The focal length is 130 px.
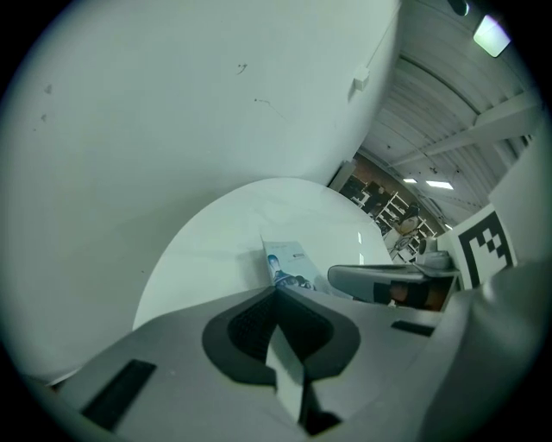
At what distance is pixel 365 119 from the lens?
0.913 m

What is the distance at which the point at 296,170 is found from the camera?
53.4 cm

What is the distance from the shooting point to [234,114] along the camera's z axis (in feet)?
0.598

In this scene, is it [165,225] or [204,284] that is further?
[165,225]

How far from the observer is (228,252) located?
0.468 ft

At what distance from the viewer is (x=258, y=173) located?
1.155 ft

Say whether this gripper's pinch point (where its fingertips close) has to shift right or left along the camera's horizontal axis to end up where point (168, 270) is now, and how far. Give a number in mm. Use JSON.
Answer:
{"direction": "left", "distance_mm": 106}

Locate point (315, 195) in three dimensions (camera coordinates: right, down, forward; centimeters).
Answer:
(16.2, -10.9, 50.1)

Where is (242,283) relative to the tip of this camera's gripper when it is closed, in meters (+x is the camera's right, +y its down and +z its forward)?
(-0.040, 0.008, 0.013)

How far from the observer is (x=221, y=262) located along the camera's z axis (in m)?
0.130

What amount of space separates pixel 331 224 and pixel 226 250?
0.981ft

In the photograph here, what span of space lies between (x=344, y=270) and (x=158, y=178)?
280mm

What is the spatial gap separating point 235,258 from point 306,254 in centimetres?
11.3

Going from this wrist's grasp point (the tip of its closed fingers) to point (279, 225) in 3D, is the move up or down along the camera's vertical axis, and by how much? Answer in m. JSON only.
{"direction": "up", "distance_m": 0.048}

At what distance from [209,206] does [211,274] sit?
111 millimetres

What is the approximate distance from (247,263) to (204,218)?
8.5 cm

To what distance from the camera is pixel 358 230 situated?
43.8 centimetres

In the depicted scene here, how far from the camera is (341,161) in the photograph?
1232mm

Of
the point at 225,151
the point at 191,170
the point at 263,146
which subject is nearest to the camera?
the point at 191,170

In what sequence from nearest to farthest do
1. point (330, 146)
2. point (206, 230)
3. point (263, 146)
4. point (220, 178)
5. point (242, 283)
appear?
point (242, 283)
point (206, 230)
point (220, 178)
point (263, 146)
point (330, 146)

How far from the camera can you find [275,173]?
1.399 ft

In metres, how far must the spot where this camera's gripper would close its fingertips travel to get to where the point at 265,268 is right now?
0.044

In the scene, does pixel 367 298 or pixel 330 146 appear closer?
pixel 367 298

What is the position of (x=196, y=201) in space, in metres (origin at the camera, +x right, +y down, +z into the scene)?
(-0.161, -0.044, 0.243)

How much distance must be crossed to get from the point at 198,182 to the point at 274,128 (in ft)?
0.718

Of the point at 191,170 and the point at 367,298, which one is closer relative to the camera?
the point at 367,298

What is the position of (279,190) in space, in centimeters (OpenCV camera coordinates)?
(1.2, -9.1, 35.8)
